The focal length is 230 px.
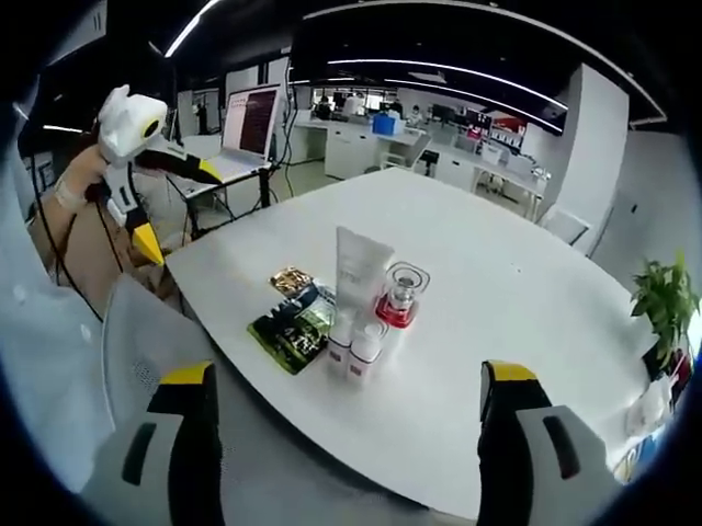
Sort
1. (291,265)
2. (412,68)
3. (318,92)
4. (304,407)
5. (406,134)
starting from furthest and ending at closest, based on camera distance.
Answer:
(318,92) → (412,68) → (406,134) → (291,265) → (304,407)

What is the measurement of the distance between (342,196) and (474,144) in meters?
3.66

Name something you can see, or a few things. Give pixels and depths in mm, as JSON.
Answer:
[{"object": "white table", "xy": [527, 329], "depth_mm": 351}, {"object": "white tube", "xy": [361, 274], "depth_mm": 220}, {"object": "red-collared jar", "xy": [399, 296], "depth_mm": 206}]

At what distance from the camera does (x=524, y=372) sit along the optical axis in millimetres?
73

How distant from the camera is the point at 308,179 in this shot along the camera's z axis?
2963mm

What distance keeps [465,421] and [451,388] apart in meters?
0.06

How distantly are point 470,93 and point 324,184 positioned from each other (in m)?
4.04

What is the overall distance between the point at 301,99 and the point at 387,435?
226.13 inches

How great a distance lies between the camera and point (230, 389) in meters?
0.24

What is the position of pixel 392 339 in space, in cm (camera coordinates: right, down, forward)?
(4.3, 7.7, 22.0)

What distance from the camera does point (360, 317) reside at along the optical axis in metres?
0.22

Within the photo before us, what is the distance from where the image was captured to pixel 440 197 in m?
0.87

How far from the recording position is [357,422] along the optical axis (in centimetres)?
22.9

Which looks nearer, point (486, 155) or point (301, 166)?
point (486, 155)

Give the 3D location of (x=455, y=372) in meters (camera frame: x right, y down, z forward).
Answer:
(0.158, 0.163, 0.288)

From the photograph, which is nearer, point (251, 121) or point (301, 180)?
point (251, 121)

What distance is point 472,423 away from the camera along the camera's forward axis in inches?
8.65

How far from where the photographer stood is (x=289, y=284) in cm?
40.7
